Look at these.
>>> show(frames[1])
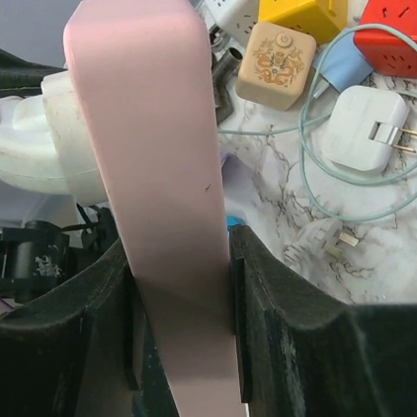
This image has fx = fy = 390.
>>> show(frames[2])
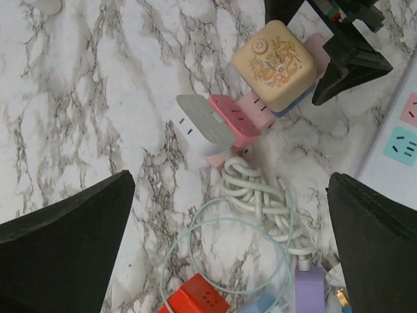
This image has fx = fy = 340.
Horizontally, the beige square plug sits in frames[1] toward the right.
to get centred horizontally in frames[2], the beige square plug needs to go left.
